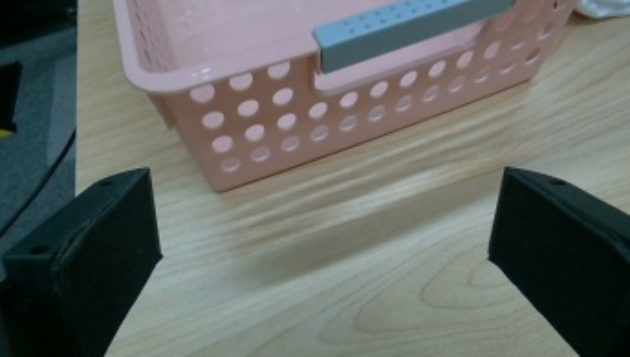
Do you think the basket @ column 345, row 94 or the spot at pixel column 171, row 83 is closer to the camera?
the spot at pixel column 171, row 83
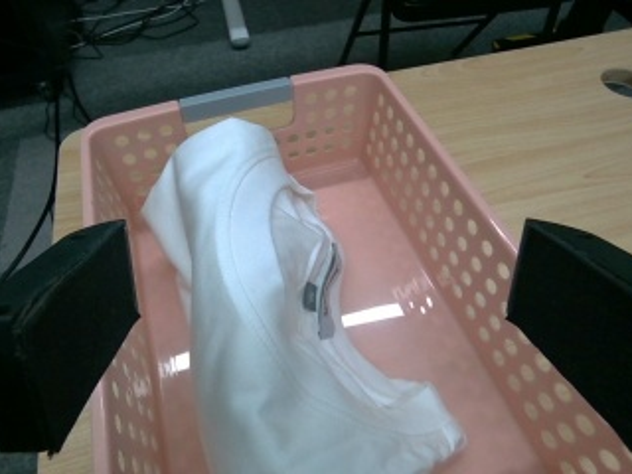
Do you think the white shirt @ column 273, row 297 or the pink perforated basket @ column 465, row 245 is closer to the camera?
the white shirt
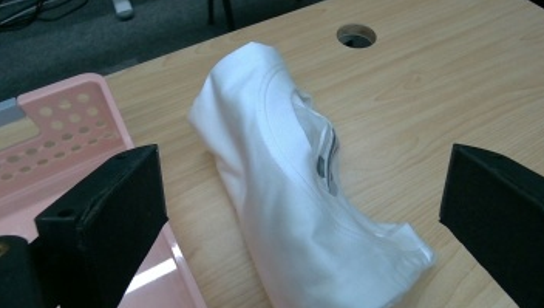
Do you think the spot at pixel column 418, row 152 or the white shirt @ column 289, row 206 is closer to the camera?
the white shirt @ column 289, row 206
